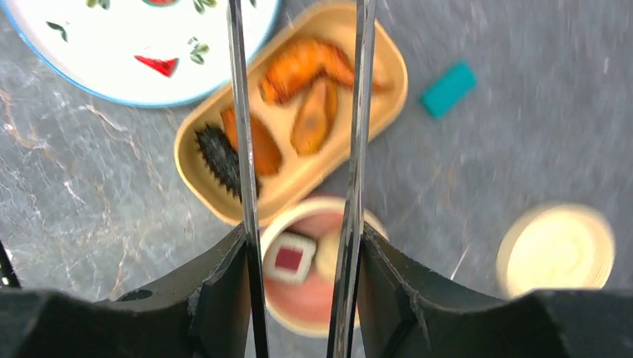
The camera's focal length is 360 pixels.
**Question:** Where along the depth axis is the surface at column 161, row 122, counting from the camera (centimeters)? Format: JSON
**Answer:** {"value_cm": 30.2}

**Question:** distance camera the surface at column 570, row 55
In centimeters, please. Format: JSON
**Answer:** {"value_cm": 34.8}

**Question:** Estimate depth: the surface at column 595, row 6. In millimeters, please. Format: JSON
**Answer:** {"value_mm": 343}

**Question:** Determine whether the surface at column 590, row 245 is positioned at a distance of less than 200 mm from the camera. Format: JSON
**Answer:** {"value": false}

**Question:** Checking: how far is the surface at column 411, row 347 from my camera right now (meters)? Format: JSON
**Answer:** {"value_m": 0.064}

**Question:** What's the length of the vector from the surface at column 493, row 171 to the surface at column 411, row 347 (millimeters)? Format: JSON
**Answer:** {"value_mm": 334}

